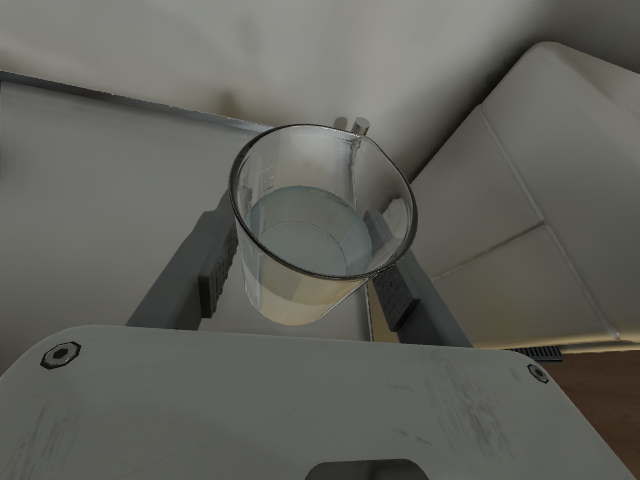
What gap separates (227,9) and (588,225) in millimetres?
428

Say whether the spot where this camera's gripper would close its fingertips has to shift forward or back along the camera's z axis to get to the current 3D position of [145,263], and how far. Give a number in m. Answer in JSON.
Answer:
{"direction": "forward", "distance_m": 0.051}

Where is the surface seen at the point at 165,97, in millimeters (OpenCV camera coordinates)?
(-231, -213, 342)

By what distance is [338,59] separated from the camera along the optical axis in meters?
0.302

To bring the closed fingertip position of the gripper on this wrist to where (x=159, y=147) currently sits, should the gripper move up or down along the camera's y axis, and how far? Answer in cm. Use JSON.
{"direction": "up", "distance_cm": 8.5}

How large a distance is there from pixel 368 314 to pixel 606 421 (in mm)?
1238

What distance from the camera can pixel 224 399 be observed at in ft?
0.117

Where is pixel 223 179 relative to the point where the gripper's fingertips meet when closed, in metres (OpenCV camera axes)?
(-0.100, -0.049, 0.111)

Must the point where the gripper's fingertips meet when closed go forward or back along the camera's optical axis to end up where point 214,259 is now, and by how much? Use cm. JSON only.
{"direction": "back", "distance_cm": 6.8}

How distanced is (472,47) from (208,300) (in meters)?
0.414

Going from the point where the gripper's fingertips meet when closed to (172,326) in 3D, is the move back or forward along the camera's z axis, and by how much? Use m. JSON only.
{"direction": "back", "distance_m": 0.089}

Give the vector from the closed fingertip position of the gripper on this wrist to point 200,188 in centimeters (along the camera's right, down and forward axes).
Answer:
(-11.9, -3.6, 9.9)

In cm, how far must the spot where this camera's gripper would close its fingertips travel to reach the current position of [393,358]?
10.9

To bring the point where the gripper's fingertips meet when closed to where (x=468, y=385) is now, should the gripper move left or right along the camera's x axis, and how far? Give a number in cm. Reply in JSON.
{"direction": "right", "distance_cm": 3.9}

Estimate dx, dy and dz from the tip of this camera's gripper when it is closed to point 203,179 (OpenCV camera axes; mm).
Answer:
(-119, -47, 105)

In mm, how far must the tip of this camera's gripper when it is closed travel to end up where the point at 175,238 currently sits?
144

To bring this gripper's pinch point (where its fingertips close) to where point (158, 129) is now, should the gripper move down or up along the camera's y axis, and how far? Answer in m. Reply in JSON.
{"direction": "up", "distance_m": 0.110}

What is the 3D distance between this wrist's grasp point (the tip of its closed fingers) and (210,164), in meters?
0.179

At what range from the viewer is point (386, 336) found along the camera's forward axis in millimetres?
510

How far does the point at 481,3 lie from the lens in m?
0.256
